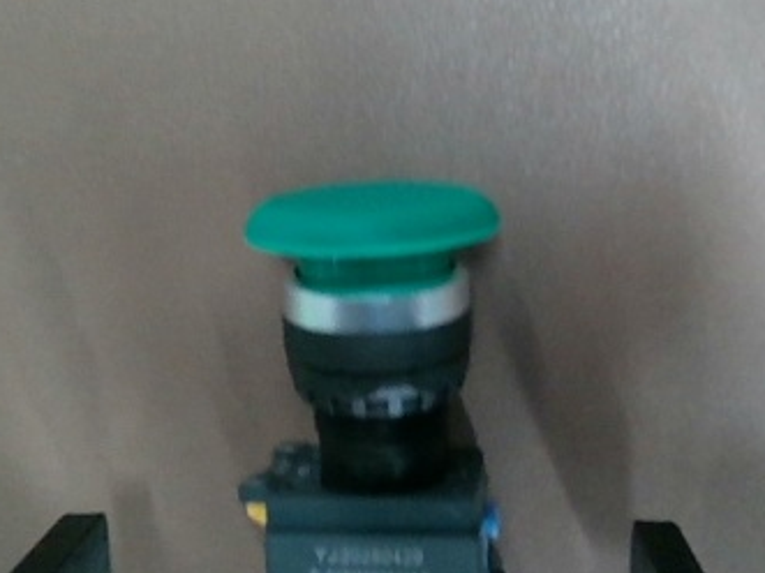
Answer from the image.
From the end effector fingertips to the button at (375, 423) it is 4.5 cm.
